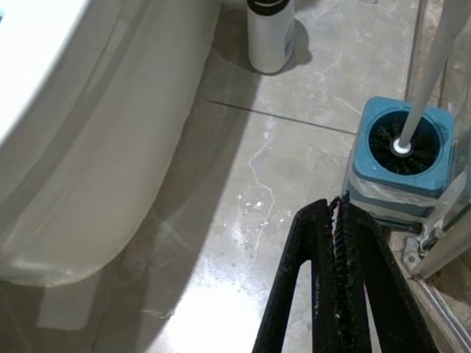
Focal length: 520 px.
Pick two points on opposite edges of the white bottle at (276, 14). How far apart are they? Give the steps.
Actual size: about 6.1 cm
Opposite edges: (247, 14), (294, 14)
Size in the image = 294 - 247 = 47 px
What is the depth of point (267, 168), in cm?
73.1
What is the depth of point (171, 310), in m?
0.68
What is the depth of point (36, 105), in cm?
30.8
